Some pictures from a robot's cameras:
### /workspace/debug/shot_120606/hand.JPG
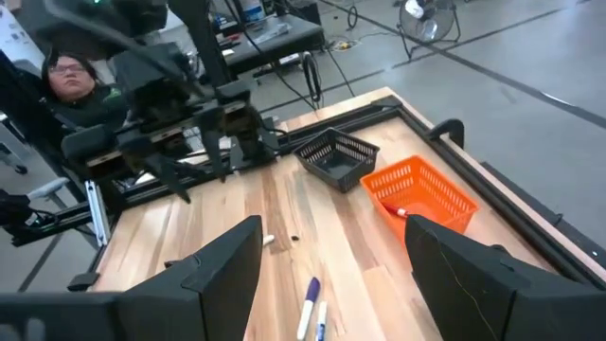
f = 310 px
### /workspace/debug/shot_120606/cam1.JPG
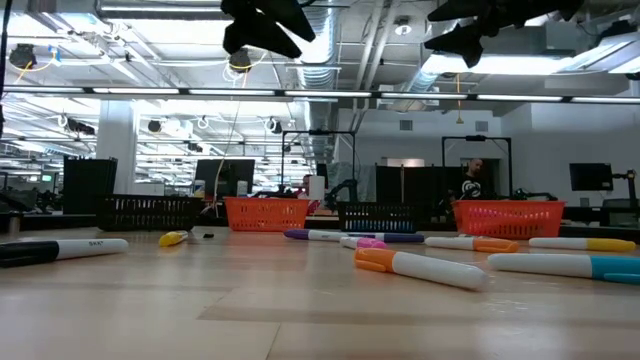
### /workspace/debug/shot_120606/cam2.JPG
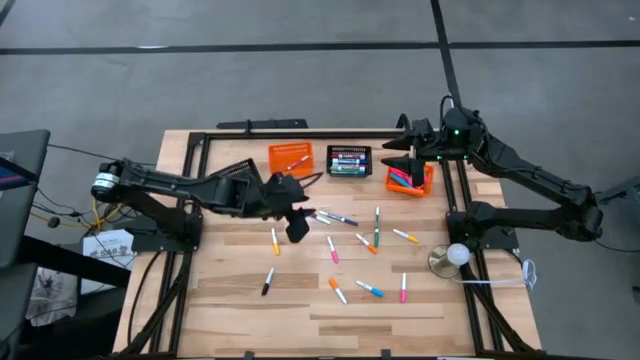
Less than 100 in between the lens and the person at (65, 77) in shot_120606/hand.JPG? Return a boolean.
true
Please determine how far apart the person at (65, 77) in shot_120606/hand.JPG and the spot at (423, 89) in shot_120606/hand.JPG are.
~96 in
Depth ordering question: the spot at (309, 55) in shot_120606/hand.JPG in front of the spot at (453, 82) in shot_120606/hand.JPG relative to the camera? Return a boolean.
true
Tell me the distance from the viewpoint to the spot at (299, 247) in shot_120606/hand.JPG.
~20 in
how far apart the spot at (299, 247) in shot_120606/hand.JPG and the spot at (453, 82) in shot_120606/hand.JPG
~100 in
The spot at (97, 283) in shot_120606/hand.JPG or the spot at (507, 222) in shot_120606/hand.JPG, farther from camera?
the spot at (97, 283) in shot_120606/hand.JPG
